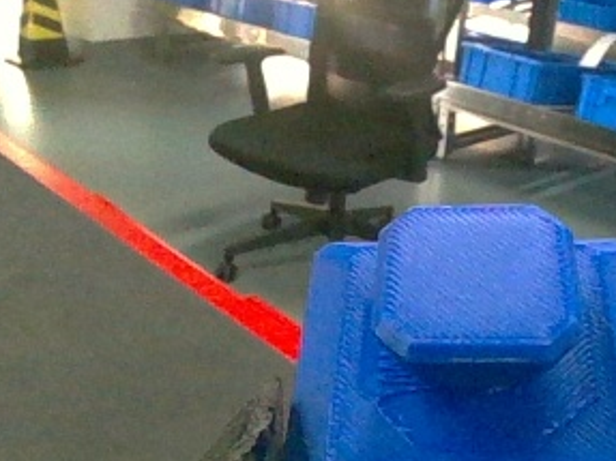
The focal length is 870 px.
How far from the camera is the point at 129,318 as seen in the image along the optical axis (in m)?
0.676

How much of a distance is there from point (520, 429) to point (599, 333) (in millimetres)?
16

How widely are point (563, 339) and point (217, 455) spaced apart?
34mm

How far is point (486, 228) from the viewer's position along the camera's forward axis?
0.297ft

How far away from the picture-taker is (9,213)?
857 mm

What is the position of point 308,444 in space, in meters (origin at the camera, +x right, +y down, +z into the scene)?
(0.000, 0.022, 0.090)

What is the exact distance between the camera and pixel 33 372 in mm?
606

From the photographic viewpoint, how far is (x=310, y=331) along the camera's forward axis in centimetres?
10.1

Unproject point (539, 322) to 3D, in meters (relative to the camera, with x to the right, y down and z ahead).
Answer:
(0.022, 0.009, 0.081)

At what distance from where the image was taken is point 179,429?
0.548 meters

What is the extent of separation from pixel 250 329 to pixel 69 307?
14.0 centimetres

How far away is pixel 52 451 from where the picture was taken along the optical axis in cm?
52.5

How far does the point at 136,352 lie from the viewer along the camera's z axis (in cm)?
63.3

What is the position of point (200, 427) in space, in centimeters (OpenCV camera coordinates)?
(-6.6, 12.3, 55.0)

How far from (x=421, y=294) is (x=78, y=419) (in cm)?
50.7

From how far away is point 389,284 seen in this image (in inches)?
3.45
